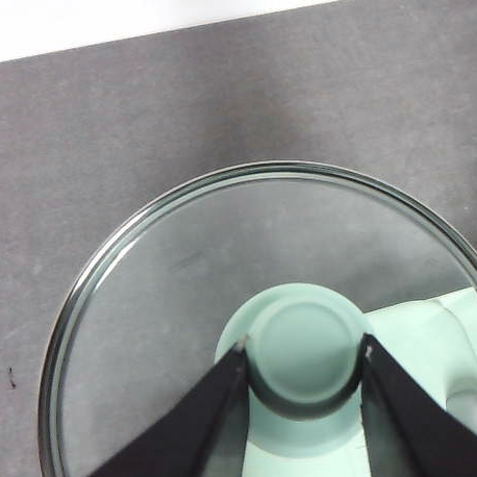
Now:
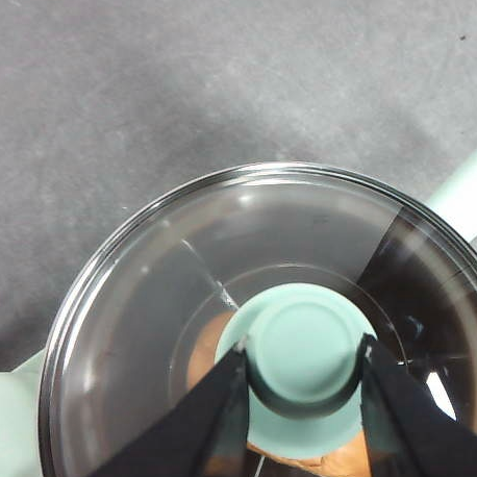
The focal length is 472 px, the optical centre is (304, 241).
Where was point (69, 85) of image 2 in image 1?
[442, 98]
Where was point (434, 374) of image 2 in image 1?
out of view
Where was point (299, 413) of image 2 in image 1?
moved
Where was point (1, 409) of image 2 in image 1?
[445, 331]
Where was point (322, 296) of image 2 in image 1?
moved
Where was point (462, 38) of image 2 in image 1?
out of view
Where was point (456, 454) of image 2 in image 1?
on the gripper
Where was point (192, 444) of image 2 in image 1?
on the gripper
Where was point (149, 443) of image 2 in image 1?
on the gripper
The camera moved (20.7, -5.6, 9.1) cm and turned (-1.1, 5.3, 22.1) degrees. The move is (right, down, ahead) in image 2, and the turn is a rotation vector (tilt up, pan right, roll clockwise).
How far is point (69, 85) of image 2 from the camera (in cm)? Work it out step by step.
Same point in image 1: (442, 98)
Lens distortion: small
Corrected for the turn = (442, 98) rotated by (1.1, -5.3, -22.1) degrees = (333, 58)
Parallax in x = 333 − 69 = 264 px
Pixels from centre = 333 − 304 = 29 px
Depth = (focal length × move right − pixels from centre × move ahead) / parallax = (472 × 20.7 − 29 × 9.1) / 264 = (9770.4 − 263.9) / 264 = 9506.5 / 264 = 36.0 cm
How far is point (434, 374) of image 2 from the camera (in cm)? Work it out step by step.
Same point in image 1: out of view, so can't triangulate
Depth ≈ 18.1 cm
